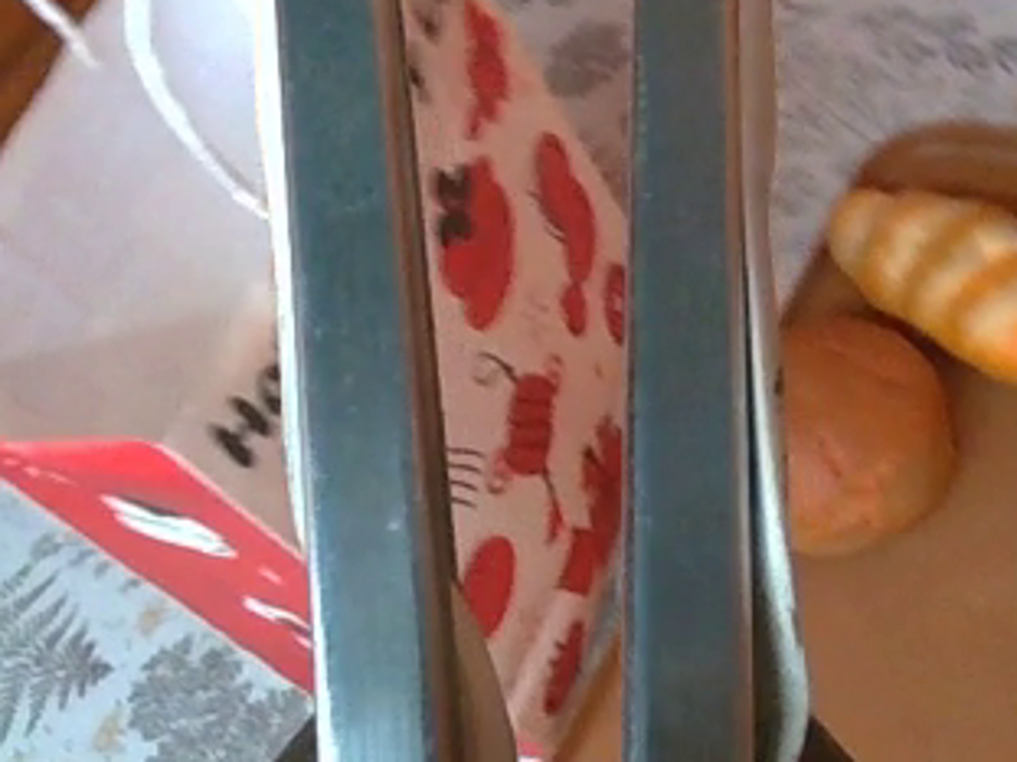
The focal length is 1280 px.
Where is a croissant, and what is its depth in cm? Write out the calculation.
Pixel: (933, 259)
Endpoints: (934, 338), (1008, 214)
Apparent size = √((1008 - 934)² + (338 - 214)²) = 144 px
True size ≈ 5.9 cm
Depth = focal length × true size / apparent size = 1280 × 5.9 / 144 = 52.4 cm
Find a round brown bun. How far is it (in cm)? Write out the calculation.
Pixel: (868, 423)
Endpoints: (862, 320), (874, 542)
Apparent size = √((874 - 862)² + (542 - 320)²) = 222 px
True size ≈ 8.8 cm
Depth = focal length × true size / apparent size = 1280 × 8.8 / 222 = 50.7 cm
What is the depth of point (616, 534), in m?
0.51
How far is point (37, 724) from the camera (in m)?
0.62
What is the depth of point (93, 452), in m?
0.33
